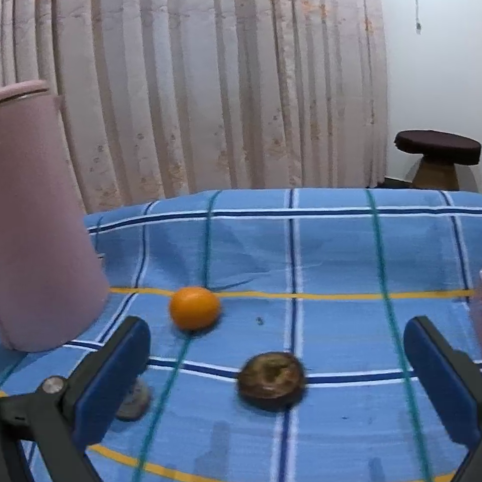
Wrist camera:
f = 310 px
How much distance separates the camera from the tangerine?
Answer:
8.7 inches
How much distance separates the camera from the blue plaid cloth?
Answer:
10.4 inches
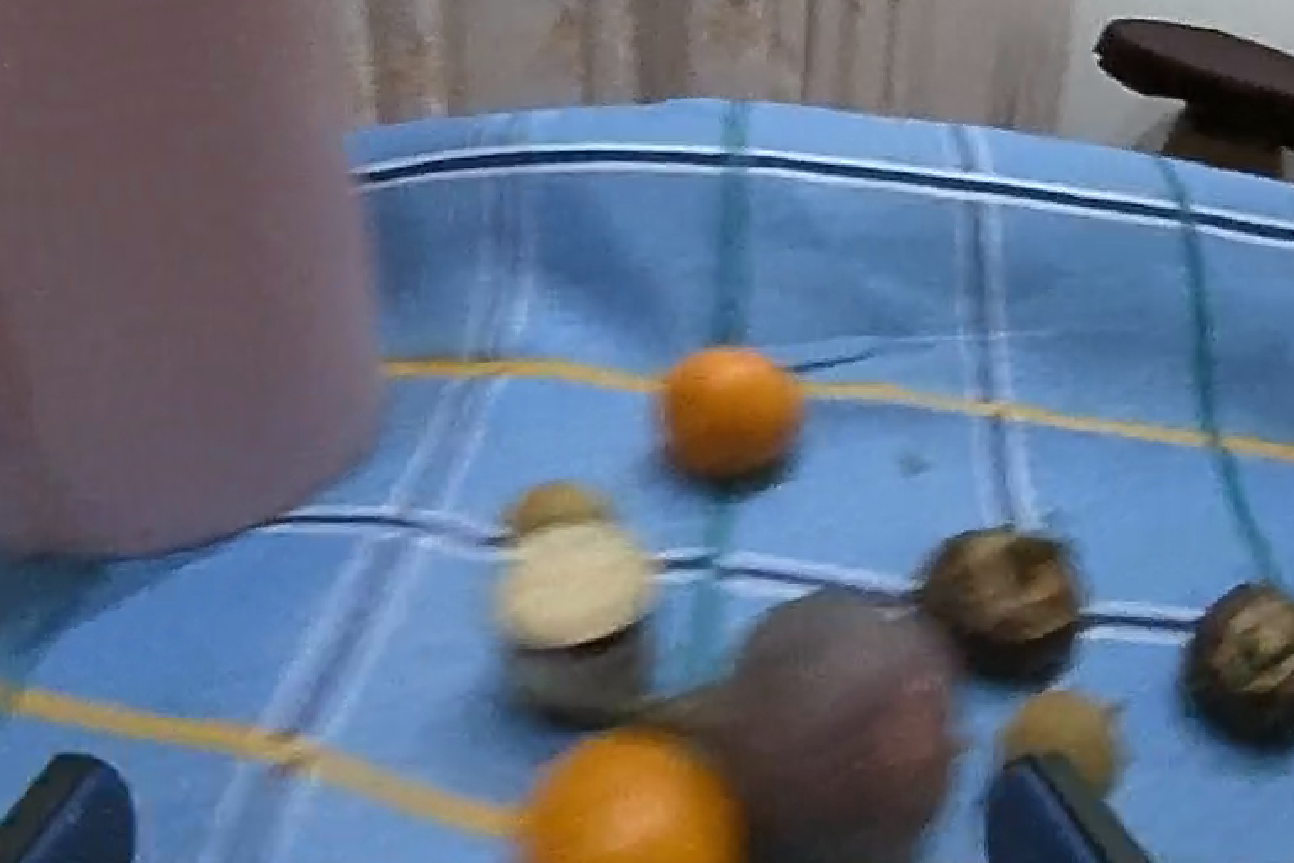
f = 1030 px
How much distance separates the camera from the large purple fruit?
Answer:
6.0 inches
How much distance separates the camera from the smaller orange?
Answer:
10.2 inches
